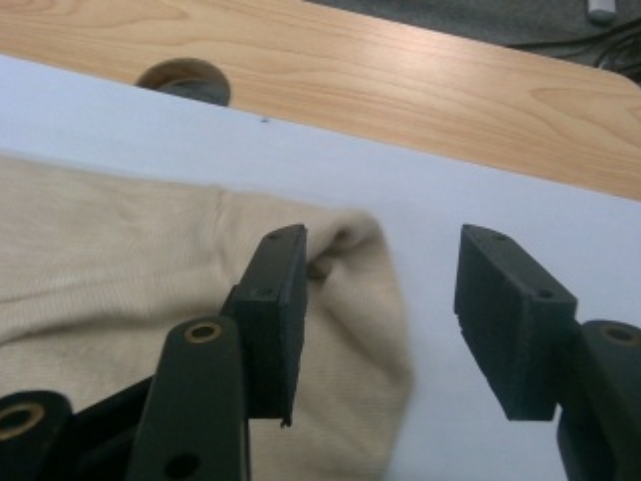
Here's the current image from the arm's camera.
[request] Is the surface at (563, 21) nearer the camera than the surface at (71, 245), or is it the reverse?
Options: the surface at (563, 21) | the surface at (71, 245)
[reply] the surface at (71, 245)
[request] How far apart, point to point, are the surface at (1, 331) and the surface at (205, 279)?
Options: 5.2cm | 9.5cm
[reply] 9.5cm
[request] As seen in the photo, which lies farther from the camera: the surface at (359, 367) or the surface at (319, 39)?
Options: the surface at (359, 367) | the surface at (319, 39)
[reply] the surface at (319, 39)
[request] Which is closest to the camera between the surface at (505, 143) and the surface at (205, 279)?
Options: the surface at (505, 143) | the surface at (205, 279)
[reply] the surface at (205, 279)
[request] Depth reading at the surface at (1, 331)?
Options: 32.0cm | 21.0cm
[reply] 21.0cm
